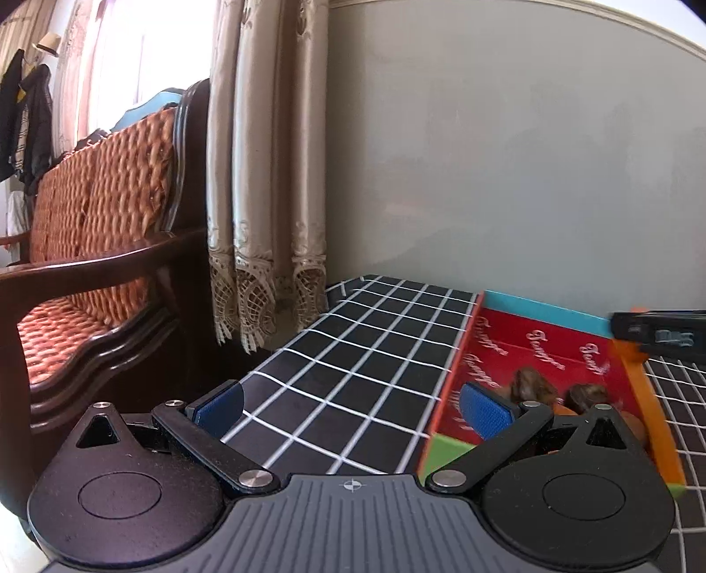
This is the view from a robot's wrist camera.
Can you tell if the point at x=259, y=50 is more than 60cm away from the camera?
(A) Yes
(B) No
B

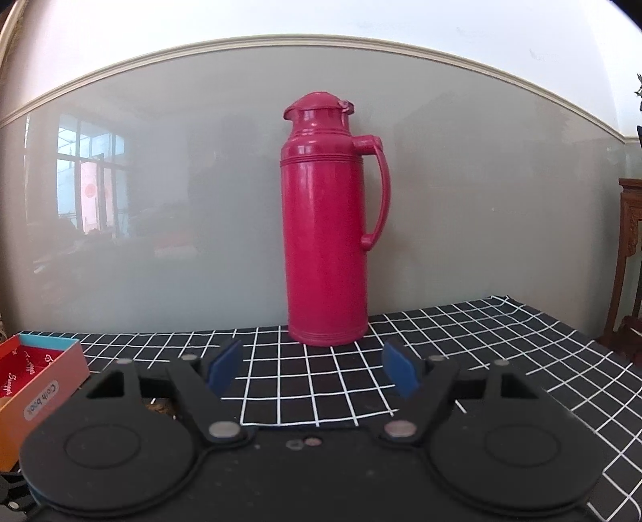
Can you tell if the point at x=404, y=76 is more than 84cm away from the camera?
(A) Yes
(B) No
B

